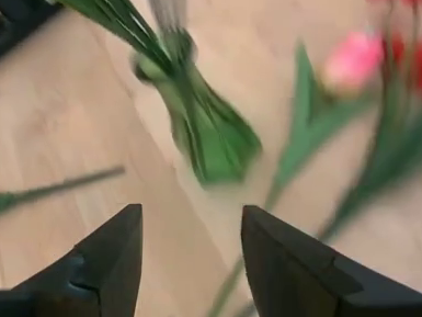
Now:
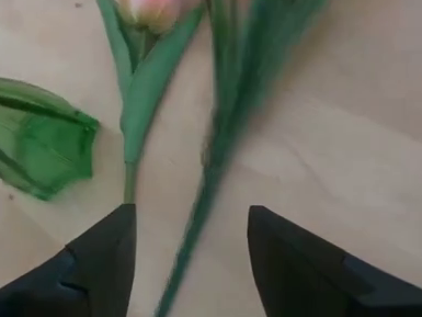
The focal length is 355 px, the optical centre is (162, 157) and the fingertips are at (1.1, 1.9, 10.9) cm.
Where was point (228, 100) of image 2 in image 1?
[374, 167]
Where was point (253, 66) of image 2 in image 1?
[406, 154]
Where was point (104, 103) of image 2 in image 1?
[271, 135]
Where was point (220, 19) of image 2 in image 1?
[390, 109]
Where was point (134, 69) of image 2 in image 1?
[309, 123]
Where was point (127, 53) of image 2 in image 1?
[307, 107]
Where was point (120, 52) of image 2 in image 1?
[301, 105]
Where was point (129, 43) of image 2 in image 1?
[312, 101]
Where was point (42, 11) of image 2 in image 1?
[244, 47]
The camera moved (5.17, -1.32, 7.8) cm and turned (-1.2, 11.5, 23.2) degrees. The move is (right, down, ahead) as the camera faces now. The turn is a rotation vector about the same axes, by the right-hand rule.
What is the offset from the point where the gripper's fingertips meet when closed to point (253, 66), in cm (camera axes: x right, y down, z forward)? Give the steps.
In image 1: (406, 154)
Lens distortion: too large to triangulate
Estimated depth ≈ 18.3 cm
Right of the camera = (x - centre x) · depth / focal length = (253 - 162) · 18.3 / 355 = 4.7 cm
Down from the camera = (y - centre y) · depth / focal length = (66 - 157) · 18.3 / 355 = -4.7 cm
From the fingertips = (right, down, depth) - fingertips = (4.7, -4.7, 18.3) - (1.1, 1.9, 10.9) = (3.6, -6.6, 7.4) cm
Between the fingers? no
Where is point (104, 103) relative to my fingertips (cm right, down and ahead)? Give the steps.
In image 1: (271, 135)
Lens distortion: small
Without the rotation = (271, 135) rotated by (1.2, -11.5, -23.2) degrees = (181, 103)
Shift in x = 181 - 104 = 77 px
Pixels from centre = 181 - 162 = 19 px
Depth = (focal length · move right - pixels from centre · move ahead) / shift = (355 · 5.17 - 19 · 7.8) / 77 = (1835.35 - 148.2) / 77 = 1687.15 / 77 = 21.9 cm
Right of the camera = (x - centre x) · depth / focal length = (104 - 162) · 21.9 / 355 = -3.6 cm
Down from the camera = (y - centre y) · depth / focal length = (103 - 157) · 21.9 / 355 = -3.3 cm
From the fingertips = (right, down, depth) - fingertips = (-3.6, -3.3, 21.9) - (1.1, 1.9, 10.9) = (-4.7, -5.2, 11.0) cm
Between the fingers? no
